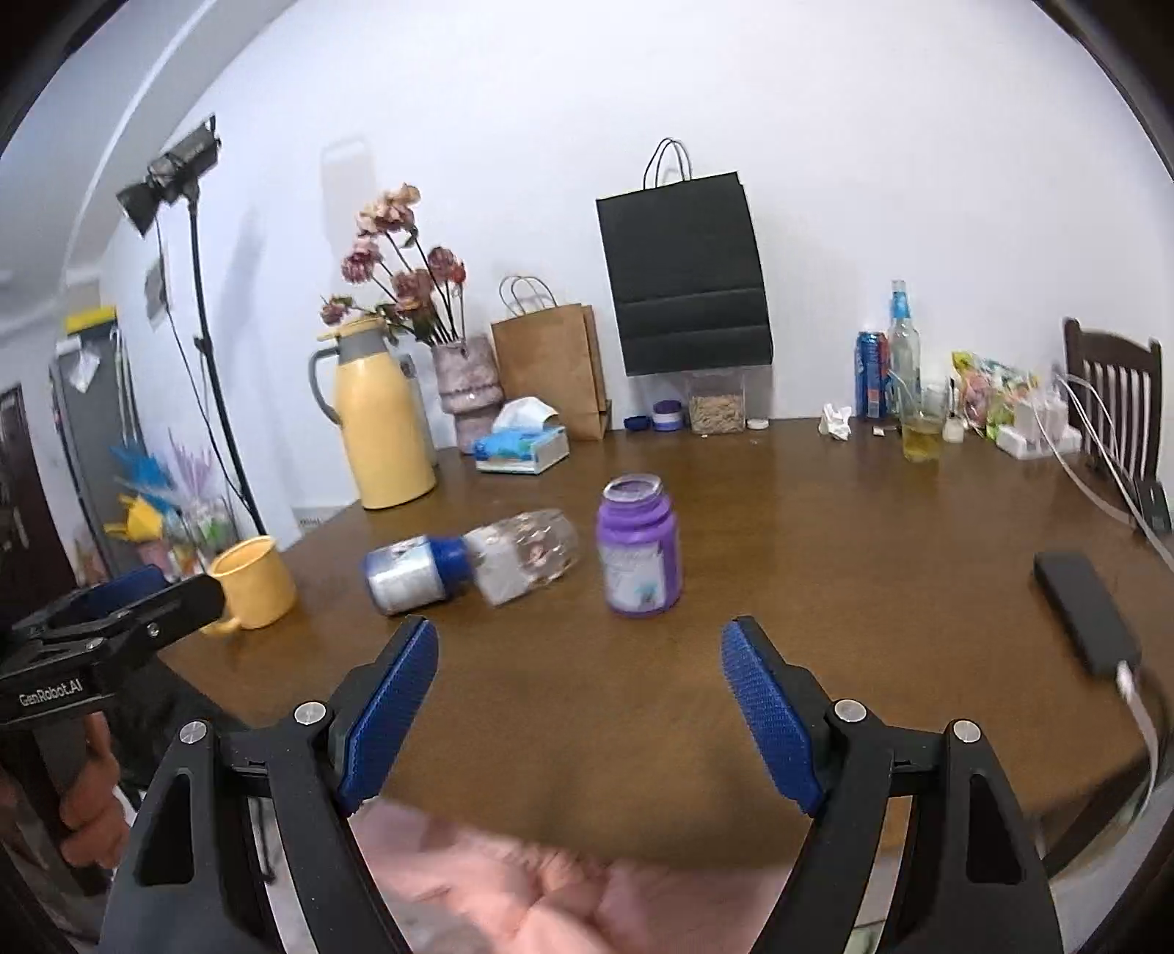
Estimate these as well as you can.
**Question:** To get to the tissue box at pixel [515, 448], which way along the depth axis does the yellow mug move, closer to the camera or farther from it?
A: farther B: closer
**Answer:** A

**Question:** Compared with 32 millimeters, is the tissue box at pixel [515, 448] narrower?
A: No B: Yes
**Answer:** A

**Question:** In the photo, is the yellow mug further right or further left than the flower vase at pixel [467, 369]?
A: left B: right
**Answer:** A

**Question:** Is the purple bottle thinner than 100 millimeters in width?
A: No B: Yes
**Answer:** B

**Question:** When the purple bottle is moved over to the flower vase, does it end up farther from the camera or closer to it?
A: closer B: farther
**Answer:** B

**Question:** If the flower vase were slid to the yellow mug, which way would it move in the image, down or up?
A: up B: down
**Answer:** B

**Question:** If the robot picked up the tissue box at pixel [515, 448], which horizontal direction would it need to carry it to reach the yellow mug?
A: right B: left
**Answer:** B

